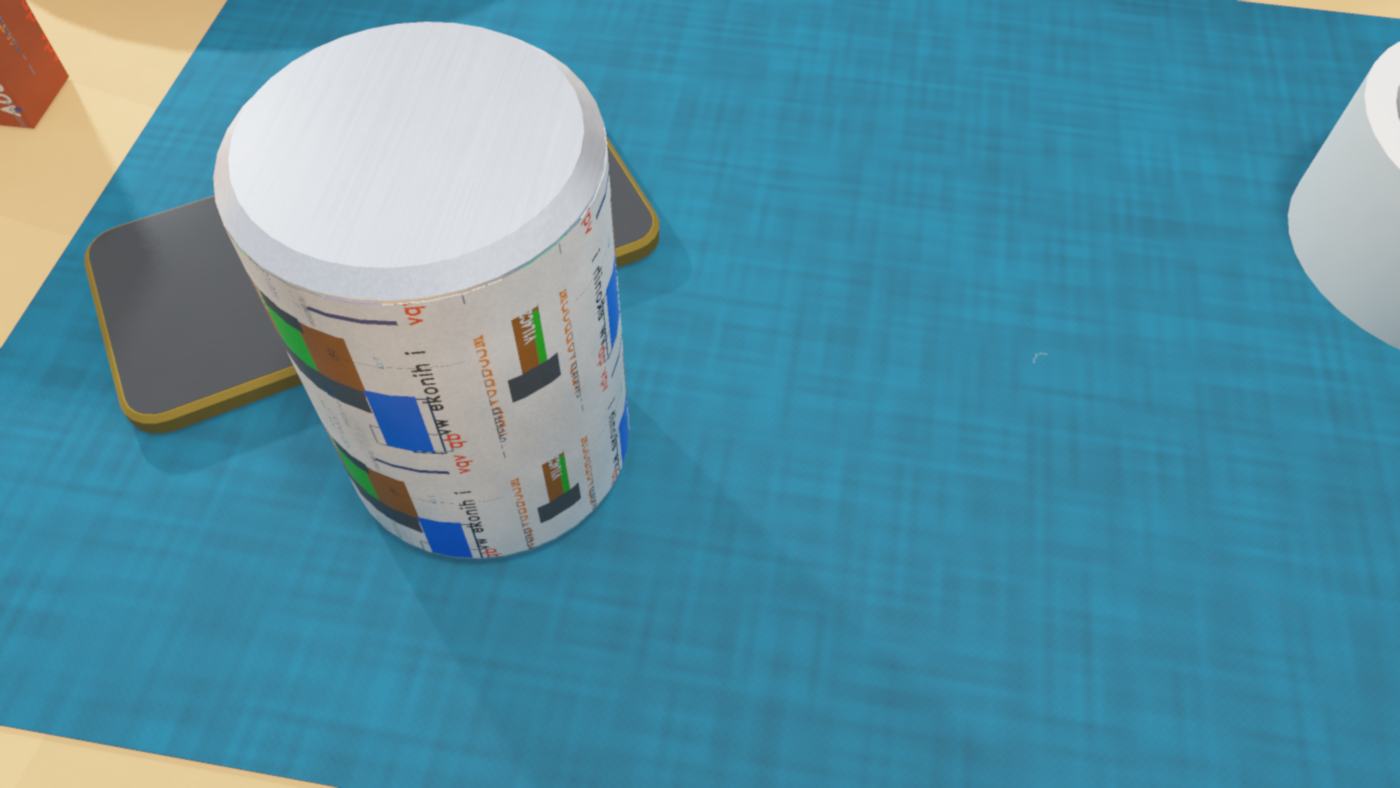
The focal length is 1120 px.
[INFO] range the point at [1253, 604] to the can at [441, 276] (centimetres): 21.3
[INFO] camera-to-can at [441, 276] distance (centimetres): 19.4
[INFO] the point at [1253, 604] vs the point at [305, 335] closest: point at [305, 335]
